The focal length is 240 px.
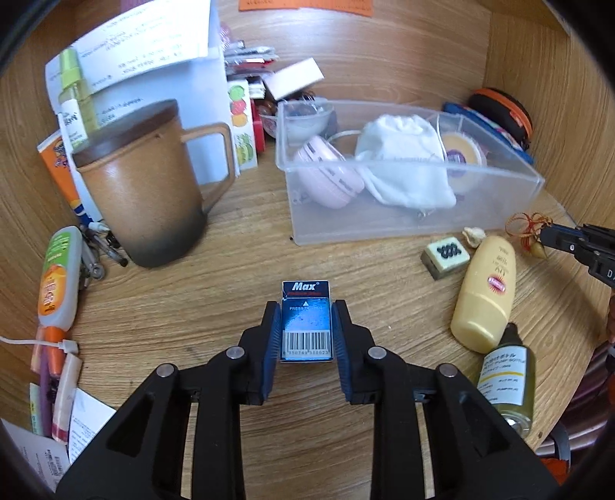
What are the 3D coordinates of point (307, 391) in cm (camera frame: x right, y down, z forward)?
(0.0, 7.9, 11.4)

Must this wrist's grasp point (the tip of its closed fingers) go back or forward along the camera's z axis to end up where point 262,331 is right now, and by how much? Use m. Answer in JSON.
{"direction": "back", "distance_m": 0.038}

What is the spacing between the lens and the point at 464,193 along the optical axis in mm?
154

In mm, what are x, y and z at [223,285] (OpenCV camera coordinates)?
(-61, 26, 161)

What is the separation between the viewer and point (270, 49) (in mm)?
207

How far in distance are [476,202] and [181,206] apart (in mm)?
237

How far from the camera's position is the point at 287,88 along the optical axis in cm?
24.6

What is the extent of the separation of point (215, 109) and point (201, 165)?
0.067 metres

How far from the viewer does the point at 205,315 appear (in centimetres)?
14.5

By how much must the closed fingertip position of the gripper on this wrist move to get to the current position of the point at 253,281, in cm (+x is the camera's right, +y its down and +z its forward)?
(-3.8, -1.2, 3.3)

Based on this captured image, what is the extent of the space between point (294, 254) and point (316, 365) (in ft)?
0.280

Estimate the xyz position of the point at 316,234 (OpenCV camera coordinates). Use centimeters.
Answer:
(0.7, -1.1, 17.8)

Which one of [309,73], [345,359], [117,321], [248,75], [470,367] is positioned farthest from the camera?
[309,73]

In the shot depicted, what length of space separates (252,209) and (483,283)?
0.203 m

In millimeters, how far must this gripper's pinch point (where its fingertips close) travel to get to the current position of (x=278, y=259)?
58

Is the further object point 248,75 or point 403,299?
point 248,75

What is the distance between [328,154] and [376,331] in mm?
126

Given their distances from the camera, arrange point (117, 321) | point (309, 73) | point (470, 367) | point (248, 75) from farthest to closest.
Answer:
point (309, 73), point (248, 75), point (117, 321), point (470, 367)

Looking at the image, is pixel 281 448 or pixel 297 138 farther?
pixel 297 138

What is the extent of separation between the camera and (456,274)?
16.4 centimetres

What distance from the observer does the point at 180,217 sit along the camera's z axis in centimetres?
15.5

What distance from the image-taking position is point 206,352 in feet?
0.418

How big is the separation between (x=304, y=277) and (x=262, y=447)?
4.54 inches

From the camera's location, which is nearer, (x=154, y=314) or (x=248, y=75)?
(x=154, y=314)

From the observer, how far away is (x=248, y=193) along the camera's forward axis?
0.768ft

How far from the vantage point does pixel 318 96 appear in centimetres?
32.8

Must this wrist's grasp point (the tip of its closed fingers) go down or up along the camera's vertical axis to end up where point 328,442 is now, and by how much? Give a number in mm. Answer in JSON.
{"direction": "down", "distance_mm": 67}
